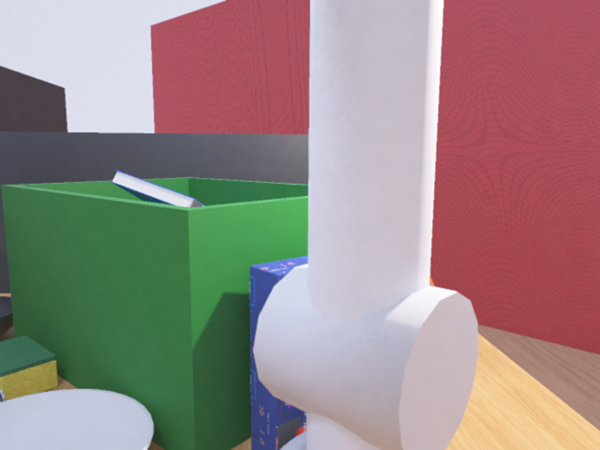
The spot at pixel [218, 411] lies at roughly 40.9 centimeters from the camera.
Ranking the spot at pixel [248, 337] and the spot at pixel [388, 289] by depth, the farther comes out as the spot at pixel [248, 337].
The range from the camera to the spot at pixel [369, 218] is 27.5 centimeters.
The spot at pixel [322, 288] lies at roughly 29.8 centimeters from the camera.
The spot at pixel [293, 419] has a depth from the camera of 39.9 centimeters.
A straight line from the spot at pixel [369, 218] to the spot at pixel [248, 337] would be 20.6 centimeters long.
In this image, the depth of the spot at pixel [367, 275] is roughly 28.0 centimeters.
Going straight from the spot at pixel [367, 275] to the spot at pixel [218, 411] covers 21.4 centimeters.
